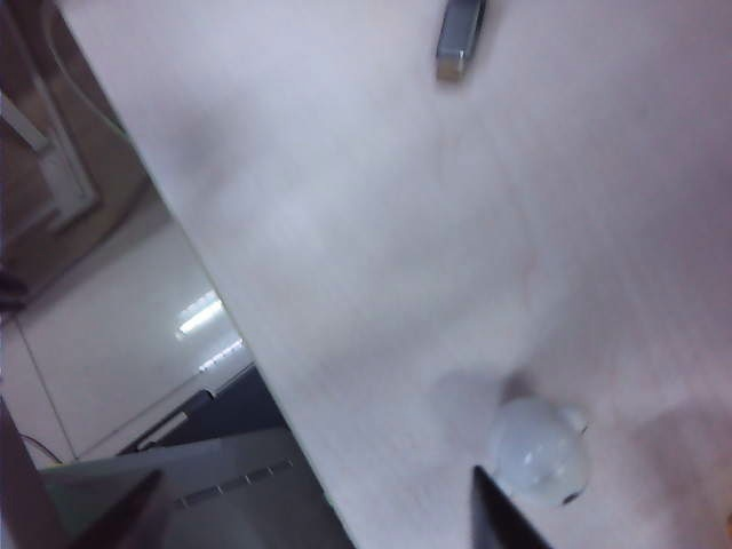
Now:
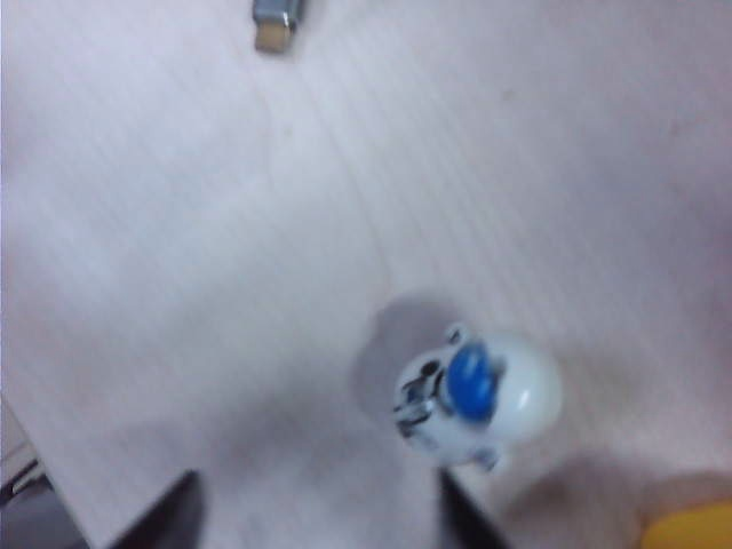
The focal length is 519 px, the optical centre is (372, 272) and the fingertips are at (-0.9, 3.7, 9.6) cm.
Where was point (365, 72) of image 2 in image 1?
[523, 96]
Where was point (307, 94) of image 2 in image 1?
[475, 112]
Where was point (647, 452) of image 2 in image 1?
out of view
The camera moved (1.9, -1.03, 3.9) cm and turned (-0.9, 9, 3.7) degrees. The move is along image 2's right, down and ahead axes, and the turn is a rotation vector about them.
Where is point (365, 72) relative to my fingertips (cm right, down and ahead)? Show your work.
Same point in image 1: (523, 96)
Lens distortion: small
Corrected for the turn = (523, 96) rotated by (0.9, -9, -3.7) degrees = (427, 86)
Disparity in x = 427 - 365 = 62 px
Pixels from centre = 427 - 372 = 55 px
Depth = (focal length * move right - pixels from centre * move ahead) / disparity = (519 * 1.9 - 55 * 3.9) / 62 = (986.1 - 214.5) / 62 = 771.6 / 62 = 12.4 cm
Right of the camera = (x - centre x) * depth / focal length = (365 - 372) * 12.4 / 519 = -0.2 cm
Down from the camera = (y - centre y) * depth / focal length = (72 - 272) * 12.4 / 519 = -4.8 cm
From the fingertips = (right, down, depth) - fingertips = (-0.2, -4.8, 12.4) - (-0.9, 3.7, 9.6) = (0.7, -8.5, 2.8) cm
Would the fingertips close on that exact spot? no
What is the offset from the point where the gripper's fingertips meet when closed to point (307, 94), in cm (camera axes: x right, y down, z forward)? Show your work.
Same point in image 1: (475, 112)
Lens distortion: small
Corrected for the turn = (475, 112) rotated by (0.9, -9, -3.7) degrees = (382, 102)
Disparity in x = 382 - 307 = 75 px
Pixels from centre = 382 - 372 = 10 px
Depth = (focal length * move right - pixels from centre * move ahead) / disparity = (519 * 1.9 - 10 * 3.9) / 75 = (986.1 - 39) / 75 = 947.1 / 75 = 12.6 cm
Right of the camera = (x - centre x) * depth / focal length = (307 - 372) * 12.6 / 519 = -1.6 cm
Down from the camera = (y - centre y) * depth / focal length = (94 - 272) * 12.6 / 519 = -4.3 cm
From the fingertips = (right, down, depth) - fingertips = (-1.6, -4.3, 12.6) - (-0.9, 3.7, 9.6) = (-0.7, -8.0, 3.0) cm
Would the fingertips close on that exact spot? no
